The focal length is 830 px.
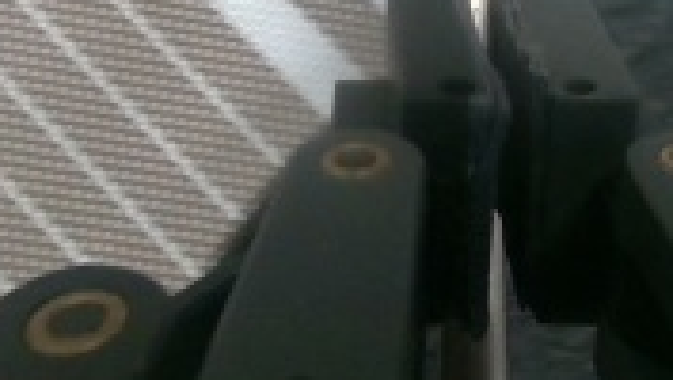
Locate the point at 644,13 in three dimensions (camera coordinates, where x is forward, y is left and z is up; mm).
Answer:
(136, -53, 31)

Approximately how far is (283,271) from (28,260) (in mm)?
102

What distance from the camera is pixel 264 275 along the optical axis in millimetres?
67

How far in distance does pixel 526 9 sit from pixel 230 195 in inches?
2.99

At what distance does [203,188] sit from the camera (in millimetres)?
156

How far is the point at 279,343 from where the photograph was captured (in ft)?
0.199

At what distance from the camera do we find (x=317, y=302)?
0.064 meters

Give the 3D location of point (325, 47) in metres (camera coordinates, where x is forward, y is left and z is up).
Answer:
(0.157, 0.002, 0.027)

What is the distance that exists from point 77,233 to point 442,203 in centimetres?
8.9

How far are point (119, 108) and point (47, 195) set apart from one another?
0.020 meters

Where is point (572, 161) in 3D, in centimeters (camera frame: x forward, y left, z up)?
(8.3, -2.4, 0.3)

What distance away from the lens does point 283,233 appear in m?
0.072

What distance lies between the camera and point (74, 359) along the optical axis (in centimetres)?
6.4

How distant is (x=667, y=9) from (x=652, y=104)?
0.017 meters

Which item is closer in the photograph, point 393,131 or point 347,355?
point 347,355

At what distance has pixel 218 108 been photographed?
0.513 ft

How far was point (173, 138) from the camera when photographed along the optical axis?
156 millimetres

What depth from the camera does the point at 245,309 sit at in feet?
0.210
